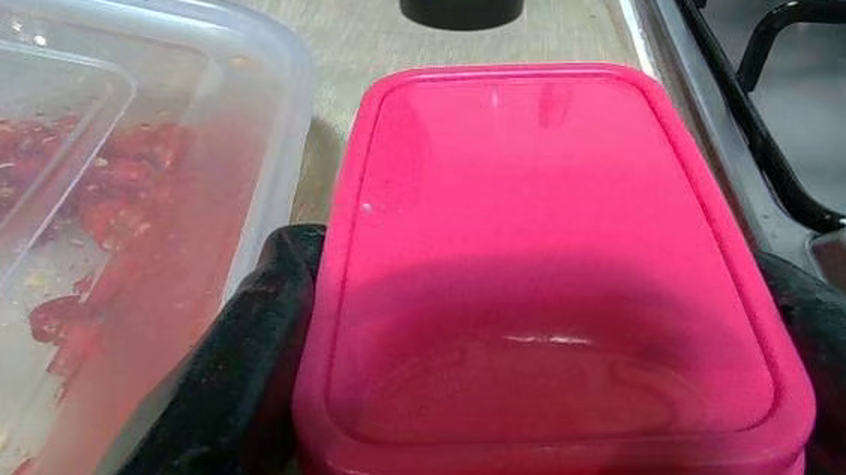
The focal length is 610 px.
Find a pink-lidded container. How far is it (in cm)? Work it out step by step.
Position in the image: (551, 381)
Edge pixels: (311, 325), (782, 325)
Size in the image = 782 - 311 = 471 px
Physical size ≈ 5.5 cm
Distance = focal length * physical size / size in the image = 610 * 5.5 / 471 = 7.1 cm
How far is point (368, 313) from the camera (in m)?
0.074
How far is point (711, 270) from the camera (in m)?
0.077
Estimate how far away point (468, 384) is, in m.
0.067
